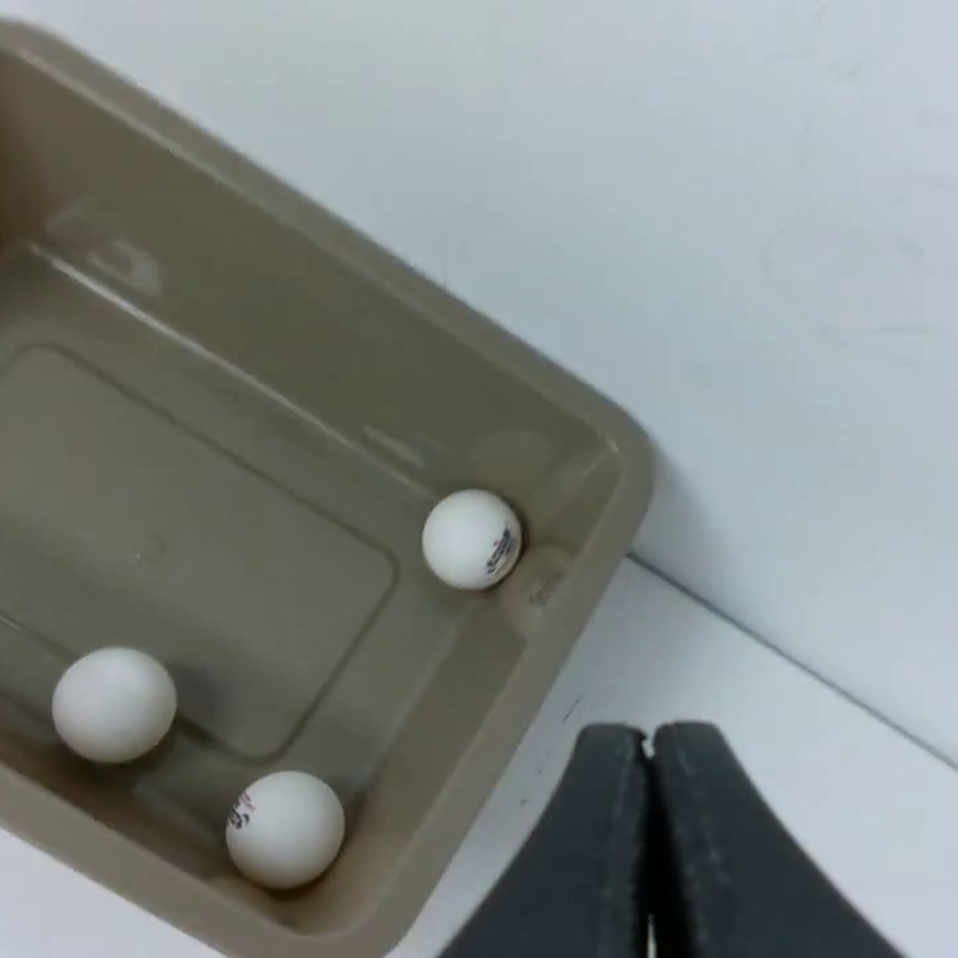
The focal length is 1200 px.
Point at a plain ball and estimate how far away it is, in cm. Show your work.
Position in the image: (113, 696)
Endpoints: (114, 648), (114, 763)
Size in the image = 763 - 648 = 115 px
Physical size ≈ 3.9 cm
Depth = focal length × physical size / size in the image = 1200 × 3.9 / 115 = 40.7 cm
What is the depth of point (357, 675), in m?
0.478
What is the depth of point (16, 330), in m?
0.486
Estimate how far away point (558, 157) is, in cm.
36.4
